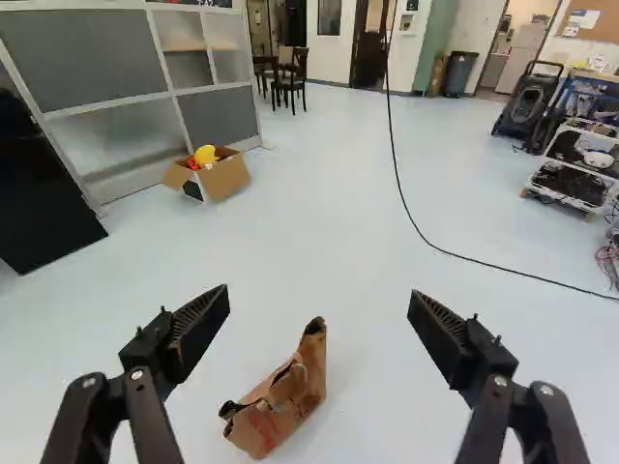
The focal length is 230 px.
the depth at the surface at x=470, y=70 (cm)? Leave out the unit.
567.3

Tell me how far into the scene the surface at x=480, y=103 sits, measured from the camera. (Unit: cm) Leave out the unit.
553.9

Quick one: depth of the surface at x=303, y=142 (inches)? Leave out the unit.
128.9

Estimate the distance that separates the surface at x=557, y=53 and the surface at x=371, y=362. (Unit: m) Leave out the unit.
7.240

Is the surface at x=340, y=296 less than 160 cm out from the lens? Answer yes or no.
Yes

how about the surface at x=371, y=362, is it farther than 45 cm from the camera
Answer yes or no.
Yes

